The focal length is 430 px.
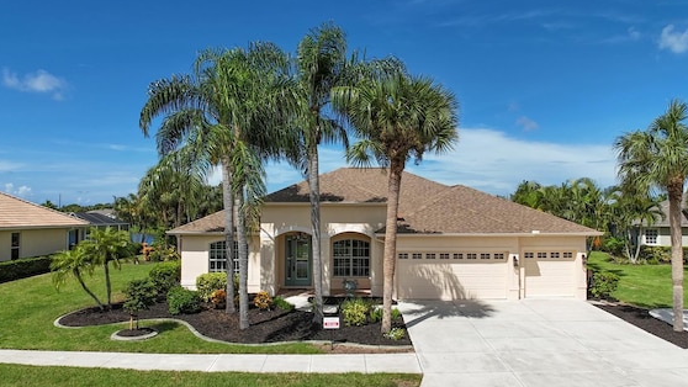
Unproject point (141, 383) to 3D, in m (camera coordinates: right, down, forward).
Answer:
(-4.15, 3.89, 8.56)

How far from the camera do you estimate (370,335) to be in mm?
11885

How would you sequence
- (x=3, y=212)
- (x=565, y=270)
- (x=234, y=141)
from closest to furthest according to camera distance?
1. (x=234, y=141)
2. (x=565, y=270)
3. (x=3, y=212)

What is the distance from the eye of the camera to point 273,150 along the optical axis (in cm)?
1296

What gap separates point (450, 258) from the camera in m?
16.8

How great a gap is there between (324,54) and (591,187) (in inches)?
1195

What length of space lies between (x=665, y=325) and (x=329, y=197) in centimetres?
1186

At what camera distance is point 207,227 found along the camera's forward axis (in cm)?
1820

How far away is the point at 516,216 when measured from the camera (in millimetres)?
18133

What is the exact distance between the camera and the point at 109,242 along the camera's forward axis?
1345 cm

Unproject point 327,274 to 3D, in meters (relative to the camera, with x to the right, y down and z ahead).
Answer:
(-0.72, 3.40, 18.00)

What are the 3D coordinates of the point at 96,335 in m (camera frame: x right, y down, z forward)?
(-6.87, 3.95, 11.60)

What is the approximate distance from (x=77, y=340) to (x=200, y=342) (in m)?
3.35

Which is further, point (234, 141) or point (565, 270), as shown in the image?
point (565, 270)

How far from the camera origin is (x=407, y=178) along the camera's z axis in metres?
23.6

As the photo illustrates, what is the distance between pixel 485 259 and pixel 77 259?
14.4 meters

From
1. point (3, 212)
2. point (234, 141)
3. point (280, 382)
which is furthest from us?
point (3, 212)

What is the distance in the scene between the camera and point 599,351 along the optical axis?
11.0 m

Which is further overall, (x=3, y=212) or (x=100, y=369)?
(x=3, y=212)

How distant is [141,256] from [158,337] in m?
23.0

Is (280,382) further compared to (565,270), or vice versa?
(565,270)

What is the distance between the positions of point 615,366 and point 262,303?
32.5ft

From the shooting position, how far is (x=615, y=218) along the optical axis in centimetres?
3284
